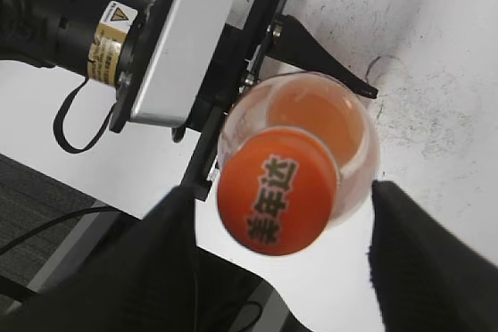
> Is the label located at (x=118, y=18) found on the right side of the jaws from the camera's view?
Nope.
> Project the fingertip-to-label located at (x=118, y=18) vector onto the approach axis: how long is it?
13.2 centimeters.
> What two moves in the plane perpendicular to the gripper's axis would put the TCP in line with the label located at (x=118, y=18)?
Left 8.2 centimeters; up 3.1 centimeters.
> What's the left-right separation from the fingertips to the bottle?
Right 0.4 centimeters.
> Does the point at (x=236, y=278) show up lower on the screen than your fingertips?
Yep.
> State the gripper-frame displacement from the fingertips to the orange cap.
Left 0.1 centimeters; up 1.9 centimeters; back 1.2 centimeters.
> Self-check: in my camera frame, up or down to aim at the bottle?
Up.
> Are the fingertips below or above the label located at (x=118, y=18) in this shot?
Below.
